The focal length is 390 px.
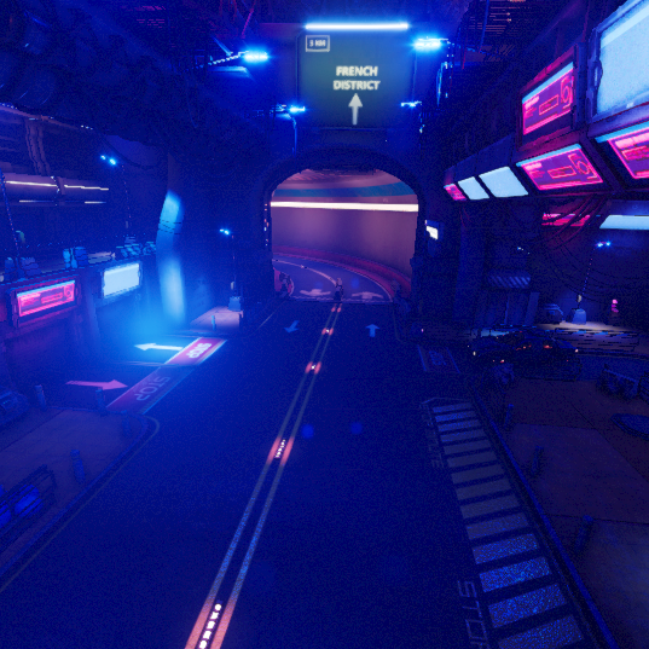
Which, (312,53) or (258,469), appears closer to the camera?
(258,469)

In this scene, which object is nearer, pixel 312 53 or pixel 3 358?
pixel 3 358

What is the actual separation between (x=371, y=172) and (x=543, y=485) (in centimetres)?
2916

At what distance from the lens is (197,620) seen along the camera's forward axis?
7.62 meters

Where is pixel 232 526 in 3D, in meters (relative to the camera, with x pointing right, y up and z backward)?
(-2.42, -5.36, -10.00)

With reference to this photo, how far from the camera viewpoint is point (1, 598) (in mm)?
8056

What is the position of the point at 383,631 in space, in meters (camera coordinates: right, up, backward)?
(1.20, -6.20, -7.41)

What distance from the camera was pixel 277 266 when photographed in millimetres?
54336

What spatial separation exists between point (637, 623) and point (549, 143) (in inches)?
441

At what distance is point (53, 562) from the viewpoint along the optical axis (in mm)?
8918

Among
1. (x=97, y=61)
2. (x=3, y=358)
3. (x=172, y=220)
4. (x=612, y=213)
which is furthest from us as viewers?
(x=612, y=213)

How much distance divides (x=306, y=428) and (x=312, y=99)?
72.9 ft

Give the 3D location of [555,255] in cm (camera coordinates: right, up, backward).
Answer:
(1724, 506, -2874)

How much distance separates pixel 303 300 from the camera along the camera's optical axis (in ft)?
114

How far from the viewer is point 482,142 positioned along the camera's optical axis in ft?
57.5

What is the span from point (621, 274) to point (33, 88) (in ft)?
114

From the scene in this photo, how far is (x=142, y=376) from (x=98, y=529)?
32.6ft

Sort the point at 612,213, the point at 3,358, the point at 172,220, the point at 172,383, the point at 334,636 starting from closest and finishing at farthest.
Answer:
1. the point at 334,636
2. the point at 3,358
3. the point at 172,383
4. the point at 172,220
5. the point at 612,213

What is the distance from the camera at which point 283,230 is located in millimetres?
67873

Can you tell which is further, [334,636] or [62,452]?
[62,452]

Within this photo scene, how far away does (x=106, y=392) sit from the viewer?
56.6ft

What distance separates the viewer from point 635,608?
7.68 m

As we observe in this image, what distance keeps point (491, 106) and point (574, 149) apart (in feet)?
28.1
